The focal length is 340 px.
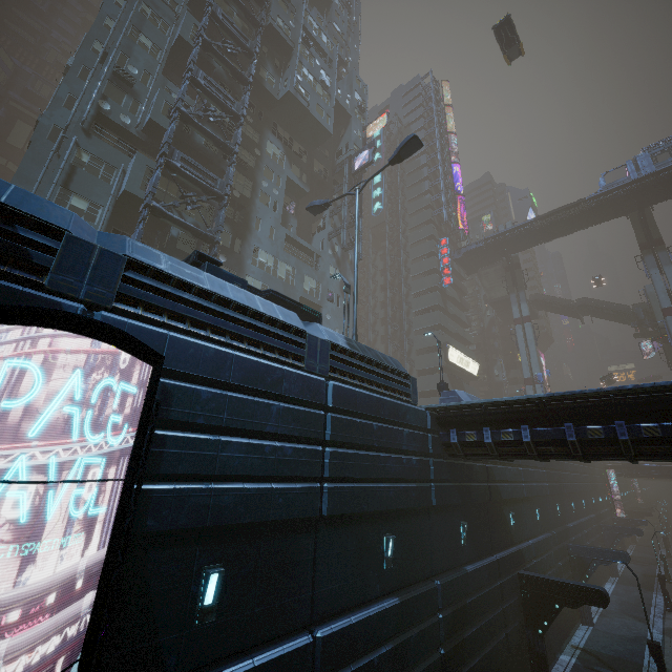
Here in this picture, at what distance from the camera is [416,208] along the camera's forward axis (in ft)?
182

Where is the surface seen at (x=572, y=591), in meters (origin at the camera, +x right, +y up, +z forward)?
(11.04, -11.92, 15.66)

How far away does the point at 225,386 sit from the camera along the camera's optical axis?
754 cm

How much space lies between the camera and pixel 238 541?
278 inches

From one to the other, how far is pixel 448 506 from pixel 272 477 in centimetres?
949

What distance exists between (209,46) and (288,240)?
50.3 feet

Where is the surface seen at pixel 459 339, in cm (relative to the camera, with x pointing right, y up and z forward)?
(1938, -58, 5278)

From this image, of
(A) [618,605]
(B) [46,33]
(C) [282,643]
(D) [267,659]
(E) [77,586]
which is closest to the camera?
(E) [77,586]

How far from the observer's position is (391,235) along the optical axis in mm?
57812

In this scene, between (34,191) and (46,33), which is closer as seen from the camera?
(34,191)

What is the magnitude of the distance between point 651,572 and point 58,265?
59.0 m

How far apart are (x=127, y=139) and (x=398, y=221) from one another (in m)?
43.2

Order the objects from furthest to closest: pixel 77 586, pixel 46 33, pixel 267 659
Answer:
pixel 46 33
pixel 267 659
pixel 77 586

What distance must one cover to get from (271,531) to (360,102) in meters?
48.9

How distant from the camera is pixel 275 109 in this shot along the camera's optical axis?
33031 millimetres

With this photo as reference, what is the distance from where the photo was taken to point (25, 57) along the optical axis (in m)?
47.3

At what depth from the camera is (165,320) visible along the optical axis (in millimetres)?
7086

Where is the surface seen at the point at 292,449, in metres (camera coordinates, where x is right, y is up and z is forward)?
(-1.09, -2.84, 8.37)

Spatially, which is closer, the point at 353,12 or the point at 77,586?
the point at 77,586

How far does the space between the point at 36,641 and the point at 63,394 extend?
134 inches

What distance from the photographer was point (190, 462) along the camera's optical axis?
6.49 metres

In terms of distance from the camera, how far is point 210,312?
812cm

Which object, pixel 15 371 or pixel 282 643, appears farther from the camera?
pixel 282 643
